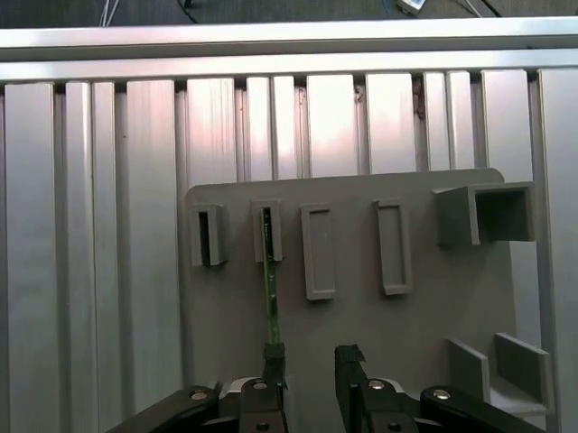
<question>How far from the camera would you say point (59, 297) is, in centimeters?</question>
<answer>about 22.9 centimetres</answer>
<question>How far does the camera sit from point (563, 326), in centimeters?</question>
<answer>about 23.5 centimetres</answer>
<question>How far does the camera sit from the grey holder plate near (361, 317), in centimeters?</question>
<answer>about 22.5 centimetres</answer>
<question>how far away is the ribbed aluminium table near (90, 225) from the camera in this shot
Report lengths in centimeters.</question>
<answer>about 23.2 centimetres</answer>
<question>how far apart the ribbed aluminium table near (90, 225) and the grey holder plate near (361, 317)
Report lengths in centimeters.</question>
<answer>about 18.4 centimetres</answer>
